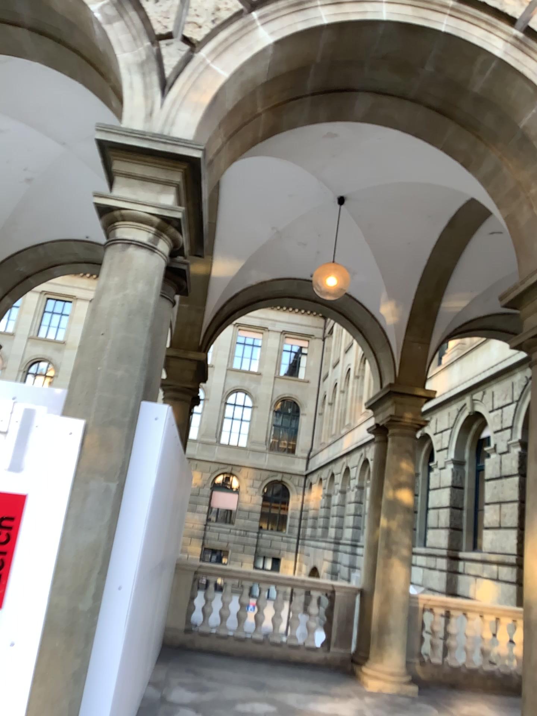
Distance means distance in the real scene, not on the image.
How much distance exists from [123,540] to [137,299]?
1302mm

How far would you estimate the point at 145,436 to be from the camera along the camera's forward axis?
342 centimetres

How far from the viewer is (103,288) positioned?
3232 millimetres

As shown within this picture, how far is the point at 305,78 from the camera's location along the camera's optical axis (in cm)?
433

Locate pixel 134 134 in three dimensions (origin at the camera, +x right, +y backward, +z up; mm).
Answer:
(-766, -3400, 1243)

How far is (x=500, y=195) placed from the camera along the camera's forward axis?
15.5 ft

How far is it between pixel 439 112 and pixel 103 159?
2.62 meters

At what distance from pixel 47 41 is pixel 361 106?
2454 millimetres

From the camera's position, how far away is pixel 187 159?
137 inches

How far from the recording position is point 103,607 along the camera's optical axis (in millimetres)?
2955

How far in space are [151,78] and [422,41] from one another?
6.12 feet

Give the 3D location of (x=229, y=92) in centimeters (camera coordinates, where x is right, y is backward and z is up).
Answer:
(-25, -384, 168)

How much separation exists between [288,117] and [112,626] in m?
3.77

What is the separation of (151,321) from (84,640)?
1.69m

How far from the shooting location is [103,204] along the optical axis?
11.1ft

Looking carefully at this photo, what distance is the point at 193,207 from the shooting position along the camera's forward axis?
11.9 ft

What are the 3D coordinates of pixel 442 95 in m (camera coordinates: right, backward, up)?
(1.30, -4.41, 1.90)

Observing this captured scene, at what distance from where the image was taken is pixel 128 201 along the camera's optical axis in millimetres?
3361
